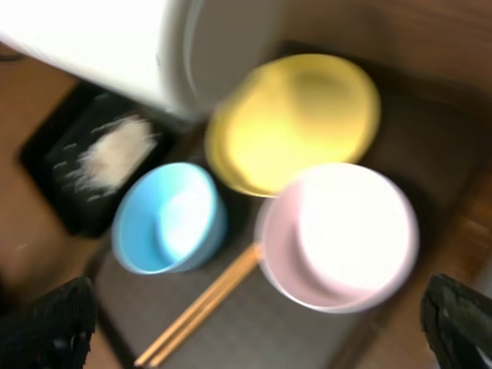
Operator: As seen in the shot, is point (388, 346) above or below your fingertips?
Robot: below
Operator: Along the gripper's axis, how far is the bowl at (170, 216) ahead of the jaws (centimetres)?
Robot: 26.9
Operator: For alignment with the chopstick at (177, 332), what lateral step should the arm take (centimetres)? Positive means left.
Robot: +7.5
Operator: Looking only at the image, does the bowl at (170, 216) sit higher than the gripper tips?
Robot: yes
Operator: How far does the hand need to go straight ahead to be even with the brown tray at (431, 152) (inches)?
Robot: 8.5
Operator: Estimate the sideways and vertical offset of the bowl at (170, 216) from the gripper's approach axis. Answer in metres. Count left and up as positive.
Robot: [+0.099, -0.129]
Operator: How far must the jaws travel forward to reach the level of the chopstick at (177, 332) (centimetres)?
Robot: 16.4
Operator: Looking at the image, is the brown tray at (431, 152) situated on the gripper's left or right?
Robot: right
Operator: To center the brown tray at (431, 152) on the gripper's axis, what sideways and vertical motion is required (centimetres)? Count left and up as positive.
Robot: [-16.1, -2.9]
